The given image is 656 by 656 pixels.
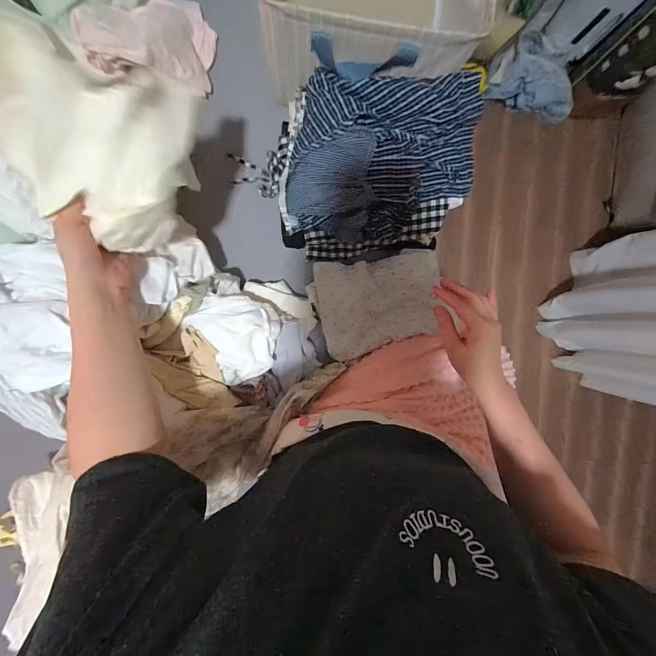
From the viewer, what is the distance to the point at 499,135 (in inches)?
44.62

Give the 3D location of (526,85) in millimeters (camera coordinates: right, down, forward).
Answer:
(678, -829, 1048)

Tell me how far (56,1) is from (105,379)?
52.3 centimetres

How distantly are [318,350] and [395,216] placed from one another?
0.270 metres

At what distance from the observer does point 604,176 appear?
1.104 meters

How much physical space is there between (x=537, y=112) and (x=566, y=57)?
172 mm

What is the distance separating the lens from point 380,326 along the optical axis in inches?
22.46

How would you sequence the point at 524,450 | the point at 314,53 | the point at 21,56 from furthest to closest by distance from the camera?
1. the point at 314,53
2. the point at 524,450
3. the point at 21,56

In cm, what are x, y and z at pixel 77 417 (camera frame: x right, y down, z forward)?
(-26.7, 9.6, 32.7)

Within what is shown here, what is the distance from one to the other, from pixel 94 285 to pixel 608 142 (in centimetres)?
149.1

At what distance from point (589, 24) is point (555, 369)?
3.649ft

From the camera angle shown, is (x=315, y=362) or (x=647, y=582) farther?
(x=647, y=582)

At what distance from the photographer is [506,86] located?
3.493ft

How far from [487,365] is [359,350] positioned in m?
0.228

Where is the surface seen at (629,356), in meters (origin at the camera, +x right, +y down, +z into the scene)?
(1.023, 0.095, 1.038)

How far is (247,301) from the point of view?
0.496 metres

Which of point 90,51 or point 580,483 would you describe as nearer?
point 90,51

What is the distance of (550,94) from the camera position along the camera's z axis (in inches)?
40.94

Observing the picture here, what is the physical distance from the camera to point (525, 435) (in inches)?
14.81

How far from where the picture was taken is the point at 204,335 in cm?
48.3

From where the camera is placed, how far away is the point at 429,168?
0.467m

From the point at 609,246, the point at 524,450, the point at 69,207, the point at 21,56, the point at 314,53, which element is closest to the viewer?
the point at 21,56

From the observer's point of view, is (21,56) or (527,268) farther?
(527,268)
